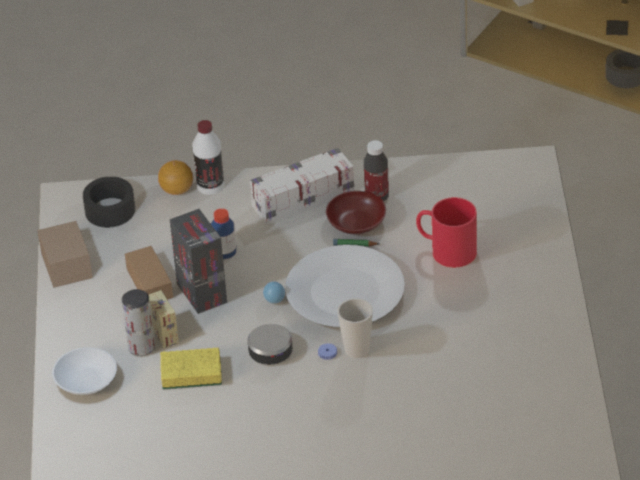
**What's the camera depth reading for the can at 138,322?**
Roughly 4.84 m.

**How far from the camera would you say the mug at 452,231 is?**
I'd estimate 4.98 m.

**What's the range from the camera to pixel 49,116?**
Somewhere near 6.80 m.

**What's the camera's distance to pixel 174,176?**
Its depth is about 5.20 m.

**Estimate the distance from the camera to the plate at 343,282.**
Around 5.02 m.

